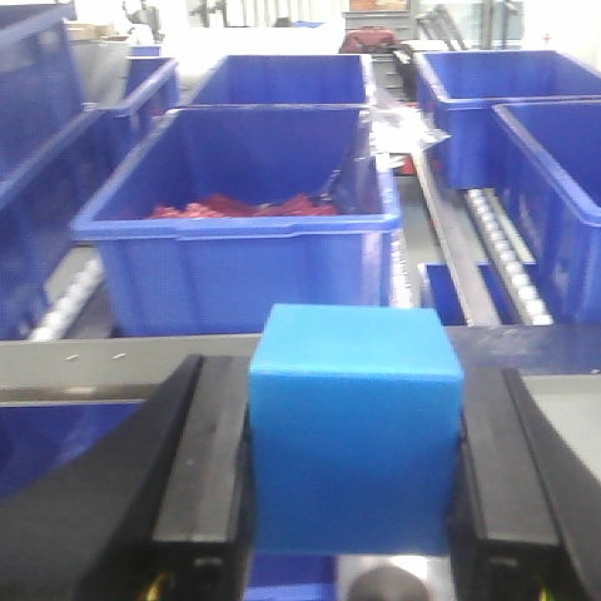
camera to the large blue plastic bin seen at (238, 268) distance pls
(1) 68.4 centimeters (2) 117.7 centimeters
(1)
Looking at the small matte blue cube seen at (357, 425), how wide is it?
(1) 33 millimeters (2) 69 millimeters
(1)
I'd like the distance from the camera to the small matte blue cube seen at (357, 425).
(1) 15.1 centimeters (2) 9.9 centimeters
(2)
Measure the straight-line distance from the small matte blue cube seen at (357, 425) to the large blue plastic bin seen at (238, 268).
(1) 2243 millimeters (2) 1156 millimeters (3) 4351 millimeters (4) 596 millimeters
(4)
